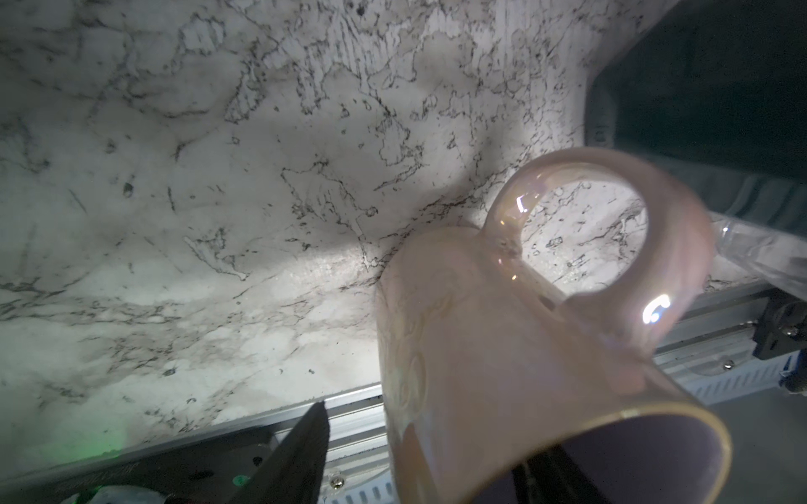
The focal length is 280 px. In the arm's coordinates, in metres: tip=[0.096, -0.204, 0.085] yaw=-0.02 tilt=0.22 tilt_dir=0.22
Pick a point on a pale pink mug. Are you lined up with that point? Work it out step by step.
Pale pink mug: at (502, 349)
Spot straight below the gripper: (383, 293)
Gap right in the image ≈ 0.019 m
Gap up in the image ≈ 0.037 m, after correcting for the viewing angle (in raw pixels, the point is below the landing spot)
Image right, in the arm's axes = (cos(yaw), sin(yaw)) = (cos(-0.02), sin(-0.02)) = (1.000, -0.020)
Image up, in the arm's axes = (-sin(yaw), cos(yaw)) = (0.020, 1.000)
Move = gap right * image right + gap up * image up = 0.019 * (1.000, -0.020) + 0.037 * (0.020, 1.000) = (0.020, 0.037) m
New position = tip + move = (0.096, -0.204) + (0.020, 0.037) = (0.116, -0.167) m
Length of the move = sqrt(0.020^2 + 0.037^2) = 0.042 m
Lined up (within 0.02 m)? 0.042 >= 0.02, so no
